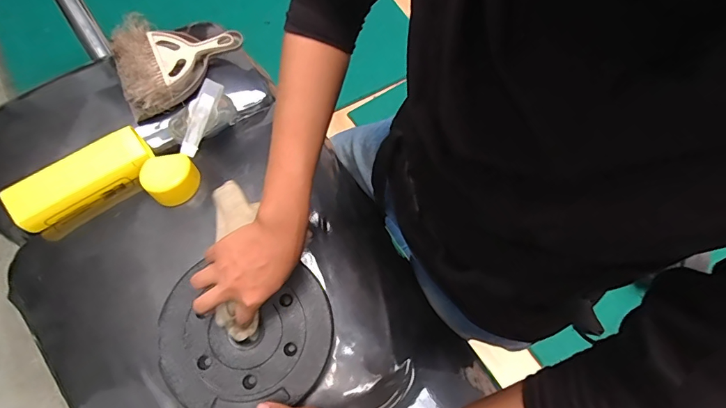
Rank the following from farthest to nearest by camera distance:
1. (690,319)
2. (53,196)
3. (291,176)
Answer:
(53,196) → (291,176) → (690,319)

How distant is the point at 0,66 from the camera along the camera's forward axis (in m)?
1.359

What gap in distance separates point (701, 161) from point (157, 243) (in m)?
0.543

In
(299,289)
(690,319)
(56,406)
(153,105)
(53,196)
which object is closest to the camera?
(690,319)

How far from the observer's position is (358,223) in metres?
0.587

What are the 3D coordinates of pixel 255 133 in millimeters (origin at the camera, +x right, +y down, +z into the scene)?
(-166, -109, 640)

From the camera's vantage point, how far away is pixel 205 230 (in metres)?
0.523

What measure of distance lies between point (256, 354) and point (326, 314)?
0.088 metres

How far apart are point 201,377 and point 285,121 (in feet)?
0.958

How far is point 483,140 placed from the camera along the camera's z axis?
220 mm

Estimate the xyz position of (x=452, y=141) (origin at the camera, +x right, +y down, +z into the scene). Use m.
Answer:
(0.055, -0.038, 0.254)

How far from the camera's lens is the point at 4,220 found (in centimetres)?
58.8

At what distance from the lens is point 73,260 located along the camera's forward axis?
21.06 inches

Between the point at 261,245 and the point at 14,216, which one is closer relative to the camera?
the point at 261,245

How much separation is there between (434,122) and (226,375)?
1.177ft

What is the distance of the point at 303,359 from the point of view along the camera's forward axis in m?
0.460

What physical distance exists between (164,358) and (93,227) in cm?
22.6

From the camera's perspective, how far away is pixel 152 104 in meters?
0.590

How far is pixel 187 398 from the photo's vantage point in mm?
442

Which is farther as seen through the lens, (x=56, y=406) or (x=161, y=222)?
(x=56, y=406)

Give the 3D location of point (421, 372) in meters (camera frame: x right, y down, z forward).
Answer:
(0.074, 0.211, 0.517)

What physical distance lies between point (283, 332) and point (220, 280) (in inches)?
4.45
